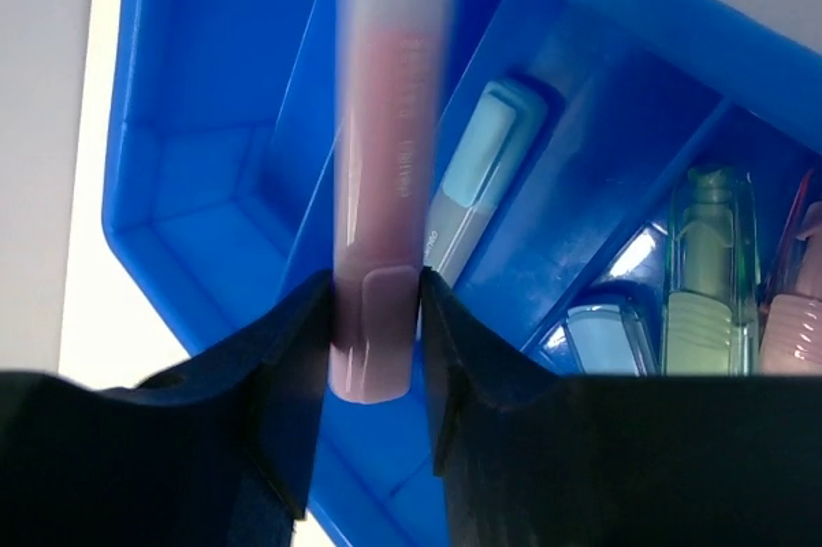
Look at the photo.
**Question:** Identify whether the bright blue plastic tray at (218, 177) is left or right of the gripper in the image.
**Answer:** Left, judging by the image.

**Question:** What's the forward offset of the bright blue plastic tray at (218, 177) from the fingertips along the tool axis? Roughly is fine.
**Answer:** 0.10 m along the approach axis.

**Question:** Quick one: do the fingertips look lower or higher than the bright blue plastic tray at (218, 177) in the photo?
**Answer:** In the photo, the fingertips appear lower than the bright blue plastic tray at (218, 177).

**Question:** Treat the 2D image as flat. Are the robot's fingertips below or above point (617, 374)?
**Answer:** The robot's fingertips appear above point (617, 374) in the 2D image.

